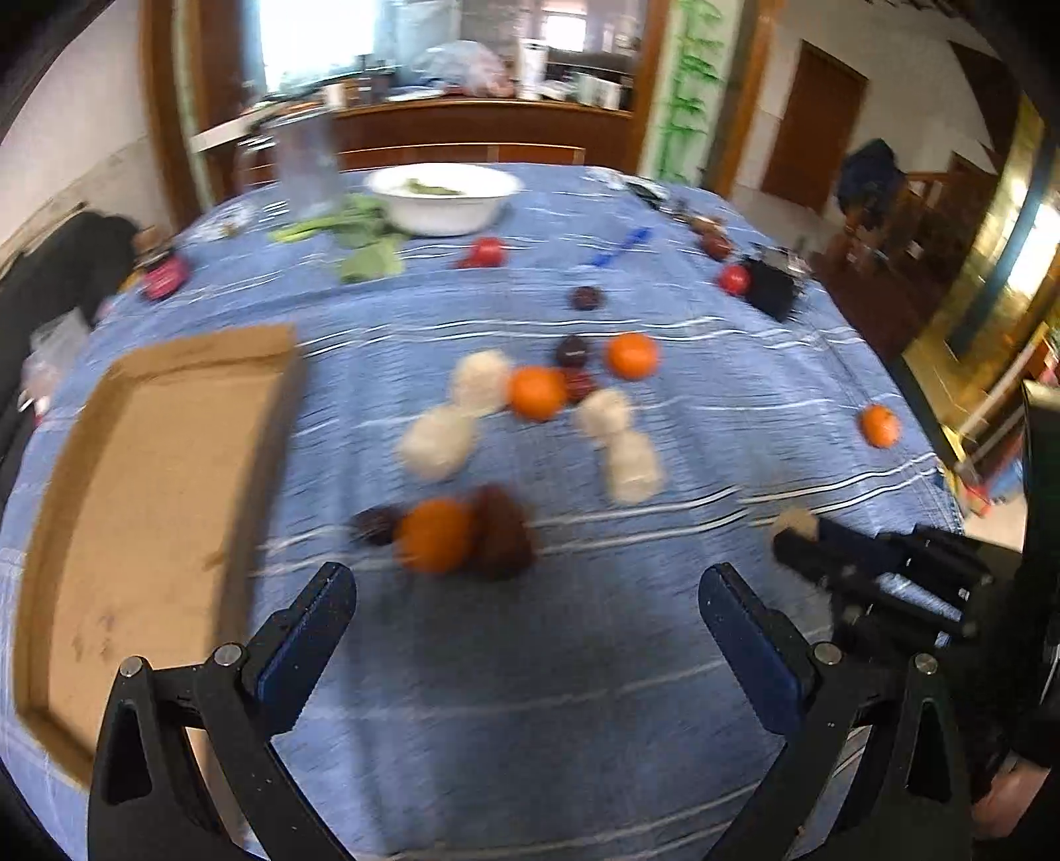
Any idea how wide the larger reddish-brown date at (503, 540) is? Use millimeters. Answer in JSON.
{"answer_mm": 24}

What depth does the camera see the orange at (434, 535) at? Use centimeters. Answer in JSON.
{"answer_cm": 16.3}

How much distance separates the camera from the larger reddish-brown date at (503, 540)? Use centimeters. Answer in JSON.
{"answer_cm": 16.8}

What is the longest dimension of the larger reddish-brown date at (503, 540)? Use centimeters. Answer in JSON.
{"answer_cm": 4.2}

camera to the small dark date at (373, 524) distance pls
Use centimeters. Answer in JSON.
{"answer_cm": 17.5}

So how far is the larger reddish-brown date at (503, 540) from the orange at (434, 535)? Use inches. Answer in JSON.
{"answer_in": 1.1}

